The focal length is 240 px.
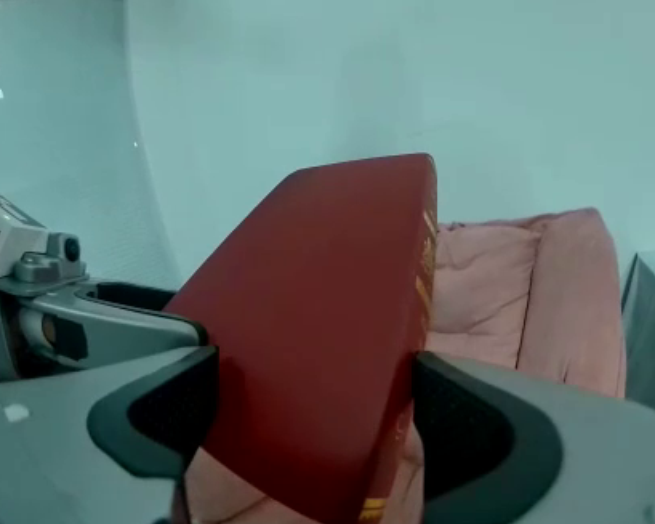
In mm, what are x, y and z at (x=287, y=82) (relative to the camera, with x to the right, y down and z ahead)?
(-125, -570, 649)

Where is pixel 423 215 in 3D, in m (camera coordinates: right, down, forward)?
(0.051, -0.024, 0.122)

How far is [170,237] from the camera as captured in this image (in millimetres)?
1070

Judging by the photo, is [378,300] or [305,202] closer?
[378,300]

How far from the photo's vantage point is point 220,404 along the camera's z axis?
0.281 feet

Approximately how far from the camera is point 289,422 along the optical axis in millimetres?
77

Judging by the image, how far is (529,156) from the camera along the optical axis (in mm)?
404

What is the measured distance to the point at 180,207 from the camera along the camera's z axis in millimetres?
1087

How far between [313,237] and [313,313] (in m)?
0.043

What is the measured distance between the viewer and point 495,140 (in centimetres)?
43.2

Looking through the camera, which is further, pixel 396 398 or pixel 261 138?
pixel 261 138

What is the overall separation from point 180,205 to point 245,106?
2.028 ft

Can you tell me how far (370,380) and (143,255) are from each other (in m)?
1.266

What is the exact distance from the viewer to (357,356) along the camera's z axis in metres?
0.088

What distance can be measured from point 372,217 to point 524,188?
0.524 metres

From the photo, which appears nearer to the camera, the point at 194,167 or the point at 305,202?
the point at 305,202

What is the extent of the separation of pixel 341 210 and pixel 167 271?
48.77 inches

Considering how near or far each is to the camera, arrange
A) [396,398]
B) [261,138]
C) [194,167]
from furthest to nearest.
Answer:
[194,167] → [261,138] → [396,398]

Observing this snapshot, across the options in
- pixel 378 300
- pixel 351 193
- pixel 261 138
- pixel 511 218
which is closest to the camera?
pixel 378 300

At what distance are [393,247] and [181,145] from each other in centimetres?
133.2

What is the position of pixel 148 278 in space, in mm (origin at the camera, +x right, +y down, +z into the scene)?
(-861, 91, 1010)

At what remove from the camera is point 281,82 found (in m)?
0.661

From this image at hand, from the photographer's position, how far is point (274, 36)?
1.975 feet
